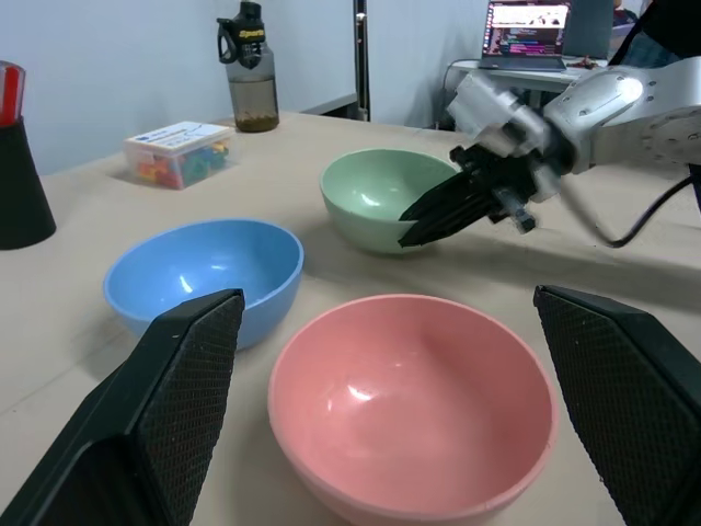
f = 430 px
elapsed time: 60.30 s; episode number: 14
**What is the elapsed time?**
The elapsed time is 60.30 s.

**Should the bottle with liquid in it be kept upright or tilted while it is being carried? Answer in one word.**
Upright

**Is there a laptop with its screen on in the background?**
Yes, there is.

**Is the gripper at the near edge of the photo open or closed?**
It is open.

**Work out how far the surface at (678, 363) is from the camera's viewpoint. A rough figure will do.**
Roughly 6cm

